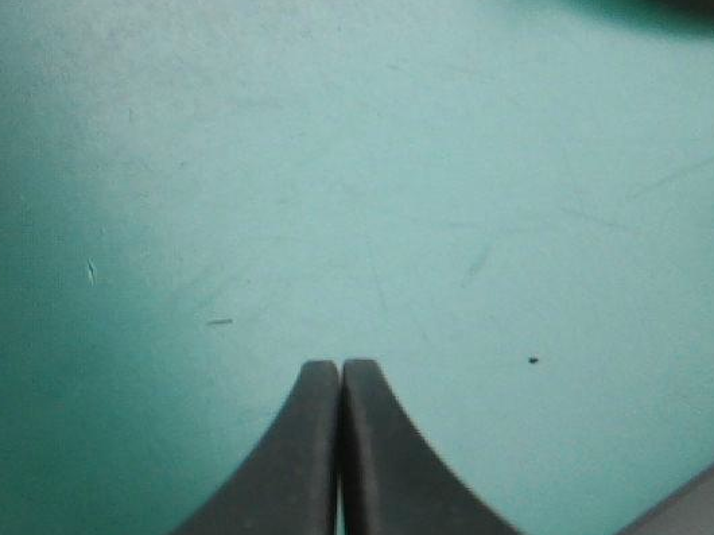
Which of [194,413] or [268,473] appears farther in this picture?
[194,413]

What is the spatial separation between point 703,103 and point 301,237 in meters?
0.181

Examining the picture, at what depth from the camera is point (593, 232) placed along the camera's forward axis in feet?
0.853

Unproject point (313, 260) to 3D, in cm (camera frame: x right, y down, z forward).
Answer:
(-1.6, -0.3, 24.7)

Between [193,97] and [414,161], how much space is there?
3.70 inches

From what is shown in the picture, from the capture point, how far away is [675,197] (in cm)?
26.8

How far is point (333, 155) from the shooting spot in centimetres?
26.4

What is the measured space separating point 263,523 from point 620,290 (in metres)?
0.212

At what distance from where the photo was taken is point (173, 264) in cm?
24.2

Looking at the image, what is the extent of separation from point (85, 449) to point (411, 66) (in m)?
0.193

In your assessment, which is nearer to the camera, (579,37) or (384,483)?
(384,483)

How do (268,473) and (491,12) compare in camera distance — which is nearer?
(268,473)

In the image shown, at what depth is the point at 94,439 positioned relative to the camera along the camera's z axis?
0.719ft

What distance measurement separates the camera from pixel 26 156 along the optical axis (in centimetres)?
25.3

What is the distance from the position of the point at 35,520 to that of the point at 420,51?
0.743ft

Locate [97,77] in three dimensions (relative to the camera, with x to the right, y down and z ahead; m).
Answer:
(-0.106, -0.078, 0.268)

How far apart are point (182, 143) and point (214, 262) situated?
5.3 cm

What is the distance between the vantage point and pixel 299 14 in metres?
0.288

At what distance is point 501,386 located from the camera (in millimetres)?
236

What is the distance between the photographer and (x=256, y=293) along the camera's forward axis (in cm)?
24.1

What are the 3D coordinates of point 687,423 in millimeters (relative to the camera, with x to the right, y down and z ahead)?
(113, 53, 236)
